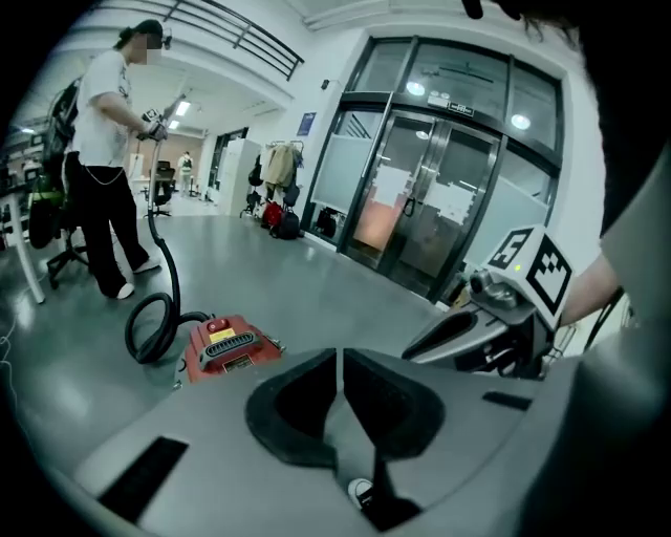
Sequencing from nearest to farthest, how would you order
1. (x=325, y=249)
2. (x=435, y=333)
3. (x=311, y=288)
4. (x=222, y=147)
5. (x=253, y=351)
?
1. (x=435, y=333)
2. (x=253, y=351)
3. (x=311, y=288)
4. (x=325, y=249)
5. (x=222, y=147)

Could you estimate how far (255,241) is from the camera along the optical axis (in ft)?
6.711

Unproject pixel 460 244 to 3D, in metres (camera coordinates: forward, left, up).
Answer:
(1.797, -1.613, 0.327)

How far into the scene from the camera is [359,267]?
2.453 meters

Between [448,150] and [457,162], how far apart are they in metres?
0.208

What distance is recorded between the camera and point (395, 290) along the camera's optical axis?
214.2 centimetres

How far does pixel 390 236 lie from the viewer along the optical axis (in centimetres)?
227.8

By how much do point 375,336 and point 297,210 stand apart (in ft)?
8.324

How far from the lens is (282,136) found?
2472 millimetres

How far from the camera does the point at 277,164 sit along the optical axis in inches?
81.85

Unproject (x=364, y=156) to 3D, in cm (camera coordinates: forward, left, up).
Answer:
(221.2, -39.8, 180.8)

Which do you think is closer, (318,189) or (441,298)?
(441,298)

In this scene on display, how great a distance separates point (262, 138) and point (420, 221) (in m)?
3.753

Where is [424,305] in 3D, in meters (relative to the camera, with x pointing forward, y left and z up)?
(1.974, -1.146, -0.494)

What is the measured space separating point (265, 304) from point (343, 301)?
0.704 metres

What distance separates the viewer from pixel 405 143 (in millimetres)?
1846

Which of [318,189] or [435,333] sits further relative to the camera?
[318,189]

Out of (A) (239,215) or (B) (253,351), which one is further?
(A) (239,215)

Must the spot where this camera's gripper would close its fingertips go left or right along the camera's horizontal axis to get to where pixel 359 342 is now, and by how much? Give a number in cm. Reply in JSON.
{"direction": "right", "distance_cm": 13.3}

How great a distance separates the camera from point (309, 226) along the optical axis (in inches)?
119.73

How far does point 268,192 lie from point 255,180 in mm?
506

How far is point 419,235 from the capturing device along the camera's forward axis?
2063mm

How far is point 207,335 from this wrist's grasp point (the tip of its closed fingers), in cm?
40.0

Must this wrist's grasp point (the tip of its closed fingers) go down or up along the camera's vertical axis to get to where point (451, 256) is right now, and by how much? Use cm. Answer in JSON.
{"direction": "up", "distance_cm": 23.0}

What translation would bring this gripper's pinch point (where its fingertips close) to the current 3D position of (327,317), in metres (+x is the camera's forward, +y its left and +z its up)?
(1.108, 0.101, -0.326)

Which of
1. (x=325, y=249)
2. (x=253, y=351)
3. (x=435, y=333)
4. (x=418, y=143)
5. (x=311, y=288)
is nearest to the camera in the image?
(x=435, y=333)

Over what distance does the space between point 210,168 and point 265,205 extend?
5.727m
